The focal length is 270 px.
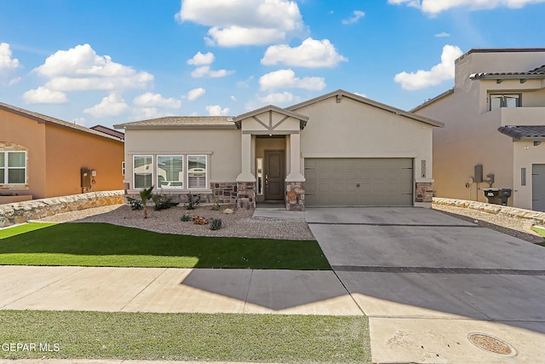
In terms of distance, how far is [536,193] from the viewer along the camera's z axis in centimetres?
1276

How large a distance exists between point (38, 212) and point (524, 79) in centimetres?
2277

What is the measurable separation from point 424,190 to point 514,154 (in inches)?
170

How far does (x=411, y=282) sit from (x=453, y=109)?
15.2m

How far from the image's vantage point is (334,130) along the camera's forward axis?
41.9 feet

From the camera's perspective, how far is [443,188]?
16.6 metres

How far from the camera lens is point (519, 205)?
41.2ft

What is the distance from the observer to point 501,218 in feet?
34.0

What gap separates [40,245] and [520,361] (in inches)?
356

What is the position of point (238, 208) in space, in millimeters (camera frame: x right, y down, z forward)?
(-1463, 1120, 11664)

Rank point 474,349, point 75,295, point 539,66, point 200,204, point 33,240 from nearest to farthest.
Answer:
point 474,349 → point 75,295 → point 33,240 → point 200,204 → point 539,66

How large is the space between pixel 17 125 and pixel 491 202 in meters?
21.8

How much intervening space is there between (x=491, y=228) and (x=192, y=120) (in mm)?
13203

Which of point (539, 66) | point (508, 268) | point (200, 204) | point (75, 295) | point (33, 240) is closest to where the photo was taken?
point (75, 295)

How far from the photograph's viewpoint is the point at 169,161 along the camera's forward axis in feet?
42.2

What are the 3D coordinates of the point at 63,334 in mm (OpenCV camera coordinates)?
(-2311, 1685, 3039)

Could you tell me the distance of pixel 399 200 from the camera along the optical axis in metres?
12.8

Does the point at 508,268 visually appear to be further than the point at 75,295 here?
Yes

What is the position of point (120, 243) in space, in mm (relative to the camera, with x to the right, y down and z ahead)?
(-3873, 1562, 7004)

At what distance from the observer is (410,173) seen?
12883 millimetres

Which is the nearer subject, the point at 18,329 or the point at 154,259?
the point at 18,329

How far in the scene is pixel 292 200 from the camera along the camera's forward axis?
11.3 metres

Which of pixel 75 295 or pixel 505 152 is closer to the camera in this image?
pixel 75 295
